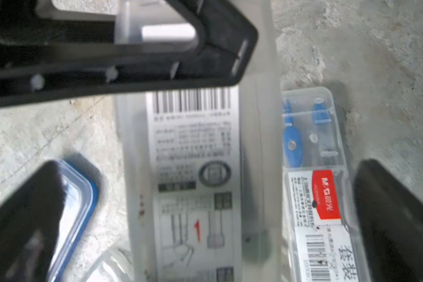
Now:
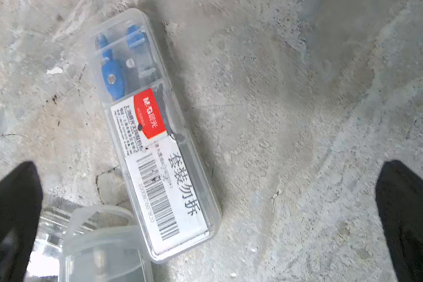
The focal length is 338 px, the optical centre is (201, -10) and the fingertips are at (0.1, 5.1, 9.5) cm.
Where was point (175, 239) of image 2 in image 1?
out of view
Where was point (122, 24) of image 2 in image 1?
[311, 98]
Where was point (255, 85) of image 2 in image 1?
out of view
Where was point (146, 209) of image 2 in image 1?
out of view
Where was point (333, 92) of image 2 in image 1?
out of view
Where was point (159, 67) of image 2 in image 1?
[341, 153]
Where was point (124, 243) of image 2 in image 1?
out of view
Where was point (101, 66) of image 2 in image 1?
[283, 129]
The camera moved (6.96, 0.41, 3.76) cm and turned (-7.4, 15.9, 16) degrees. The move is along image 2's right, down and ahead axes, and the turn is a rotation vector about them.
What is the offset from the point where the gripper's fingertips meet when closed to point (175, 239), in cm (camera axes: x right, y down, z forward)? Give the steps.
Match in image 1: out of view, so can't triangulate
Depth by eye: about 18.1 cm
Right of the camera: about -1.4 cm
Down from the camera: about 12.5 cm
From the fingertips = (right, down, depth) - fingertips = (-1.4, 12.5, 18.1) - (0.1, 5.1, 9.5) = (-1.5, 7.4, 8.6) cm
Would the fingertips close on that exact spot? no
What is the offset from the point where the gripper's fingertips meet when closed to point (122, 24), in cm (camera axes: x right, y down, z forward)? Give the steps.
Match in image 1: (311, 98)
Lens distortion: small
With the camera's turn undone = (311, 98) rotated by (7.4, -15.9, -16) degrees = (230, 28)
Parallax in x = 230 - 122 = 108 px
Pixels from centre = 230 - 201 = 29 px
Depth = (focal length * move right - pixels from centre * move ahead) / parallax = (338 * 6.96 - 29 * 3.76) / 108 = (2352.48 - 109.04) / 108 = 2243.44 / 108 = 20.8 cm
Right of the camera = (x - centre x) * depth / focal length = (122 - 201) * 20.8 / 338 = -4.9 cm
Down from the camera = (y - centre y) * depth / focal length = (24 - (-10)) * 20.8 / 338 = 2.1 cm
From the fingertips = (right, down, depth) - fingertips = (-4.9, 2.1, 20.8) - (0.1, 5.1, 9.5) = (-5.0, -3.0, 11.3) cm
Would the fingertips close on that exact spot? no
